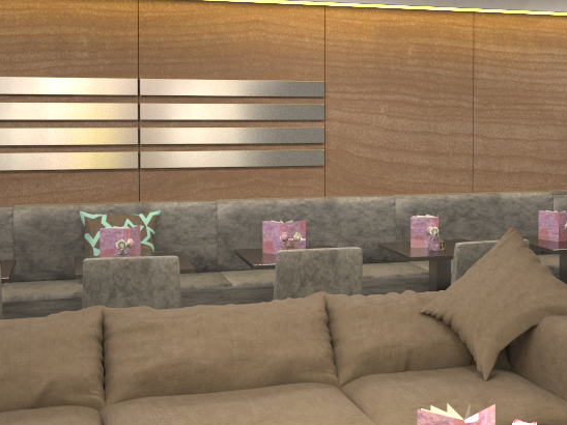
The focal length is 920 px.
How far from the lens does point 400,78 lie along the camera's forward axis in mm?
5511

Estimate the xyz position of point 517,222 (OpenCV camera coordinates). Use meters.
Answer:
(1.45, 0.06, 5.59)

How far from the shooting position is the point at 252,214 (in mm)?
5216

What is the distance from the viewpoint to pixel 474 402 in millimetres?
2993

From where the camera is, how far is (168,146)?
525 centimetres

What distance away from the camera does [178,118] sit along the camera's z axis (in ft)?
17.1

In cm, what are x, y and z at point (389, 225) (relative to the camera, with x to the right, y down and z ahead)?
(62, 8, 540)

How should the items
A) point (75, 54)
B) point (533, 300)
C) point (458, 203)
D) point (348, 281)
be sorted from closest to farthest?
point (533, 300)
point (348, 281)
point (75, 54)
point (458, 203)

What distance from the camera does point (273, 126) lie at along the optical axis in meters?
5.37

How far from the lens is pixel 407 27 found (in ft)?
18.0

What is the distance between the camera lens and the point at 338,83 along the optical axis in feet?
17.8

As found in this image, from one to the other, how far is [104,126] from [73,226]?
1.89ft

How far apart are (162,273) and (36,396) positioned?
880 mm

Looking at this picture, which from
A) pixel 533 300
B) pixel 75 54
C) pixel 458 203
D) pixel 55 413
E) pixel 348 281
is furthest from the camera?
pixel 458 203

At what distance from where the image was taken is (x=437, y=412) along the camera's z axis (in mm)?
2415

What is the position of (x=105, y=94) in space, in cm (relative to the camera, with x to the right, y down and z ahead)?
(-97, -65, 513)

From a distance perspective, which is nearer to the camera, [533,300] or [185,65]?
[533,300]

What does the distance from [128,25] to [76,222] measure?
3.66ft

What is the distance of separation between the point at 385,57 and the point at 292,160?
84 centimetres

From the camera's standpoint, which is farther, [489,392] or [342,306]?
[342,306]

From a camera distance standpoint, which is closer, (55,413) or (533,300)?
(55,413)

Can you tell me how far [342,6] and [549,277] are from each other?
2.65 metres

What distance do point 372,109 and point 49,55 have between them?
6.11 feet
